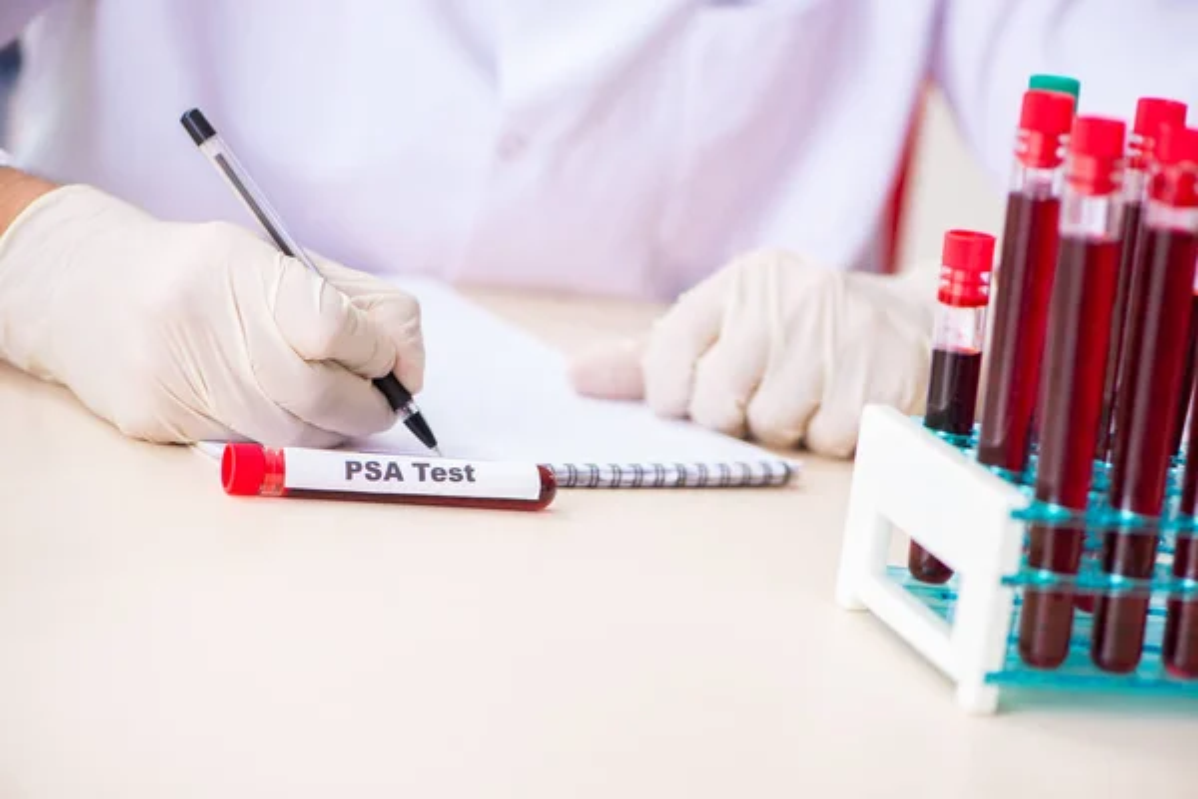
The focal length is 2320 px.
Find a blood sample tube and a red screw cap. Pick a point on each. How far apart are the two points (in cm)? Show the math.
Blood sample tube: pixel (1075, 376), depth ≈ 58.9 cm
Red screw cap: pixel (1097, 154), depth ≈ 57.9 cm
Offset across the image ≈ 5.5 cm
Depth offset = 58.9 - 57.9 = 1.0 cm
Total distance = sqrt(offset across the image^2 + depth offset^2) = sqrt(5.5^2 + 1.0^2) = 5.6 cm
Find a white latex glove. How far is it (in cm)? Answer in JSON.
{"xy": [779, 350], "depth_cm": 79.7}
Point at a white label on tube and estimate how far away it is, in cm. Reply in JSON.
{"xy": [410, 476], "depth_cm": 70.5}
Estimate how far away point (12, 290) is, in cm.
79.9
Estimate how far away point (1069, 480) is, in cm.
59.1
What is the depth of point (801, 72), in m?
1.050
